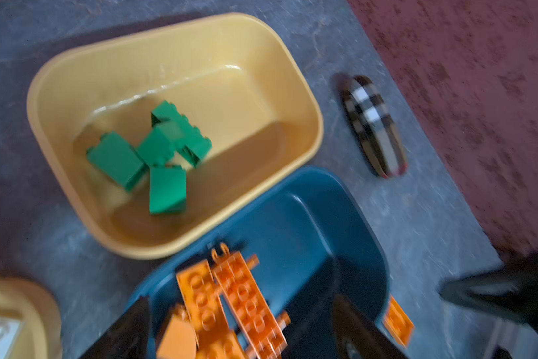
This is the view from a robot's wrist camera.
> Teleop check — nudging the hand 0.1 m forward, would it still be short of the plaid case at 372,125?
yes
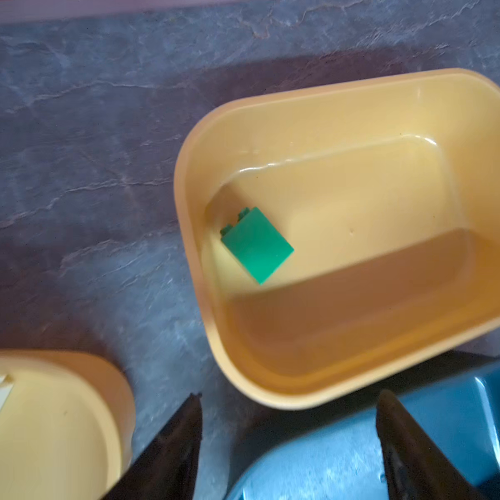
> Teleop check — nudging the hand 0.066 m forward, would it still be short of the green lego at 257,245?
yes
